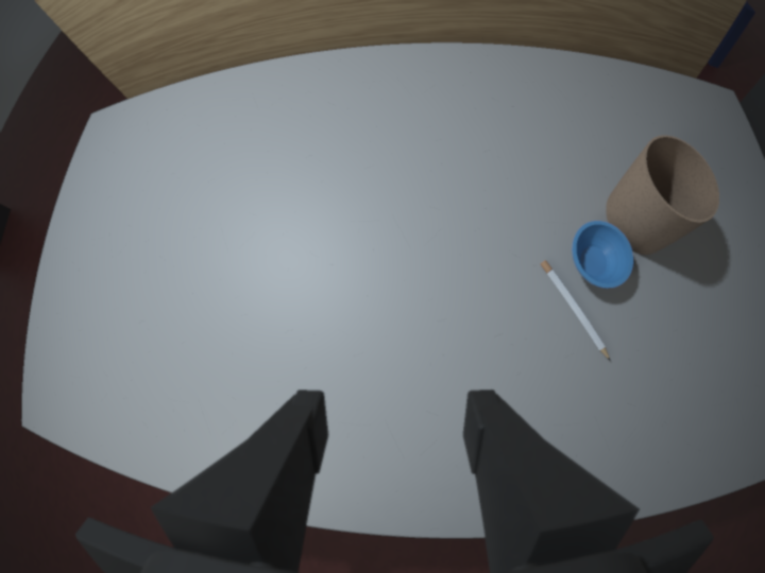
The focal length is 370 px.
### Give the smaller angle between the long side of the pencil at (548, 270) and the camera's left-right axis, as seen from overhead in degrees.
58°

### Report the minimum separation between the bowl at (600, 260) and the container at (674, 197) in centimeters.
1 cm

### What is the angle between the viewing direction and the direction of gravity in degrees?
16°

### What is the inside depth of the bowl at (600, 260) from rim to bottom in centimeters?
3 cm

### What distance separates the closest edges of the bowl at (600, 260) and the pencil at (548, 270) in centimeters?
2 cm

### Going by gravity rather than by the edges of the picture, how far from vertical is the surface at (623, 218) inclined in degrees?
2°

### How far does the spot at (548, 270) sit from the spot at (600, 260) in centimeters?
7 cm

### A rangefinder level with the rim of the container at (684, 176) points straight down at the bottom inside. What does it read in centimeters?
11 cm

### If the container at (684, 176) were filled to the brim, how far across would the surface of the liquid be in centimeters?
10 cm

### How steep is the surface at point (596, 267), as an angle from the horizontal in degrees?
0°

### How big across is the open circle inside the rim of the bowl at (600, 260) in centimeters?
7 cm

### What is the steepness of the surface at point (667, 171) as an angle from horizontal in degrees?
89°

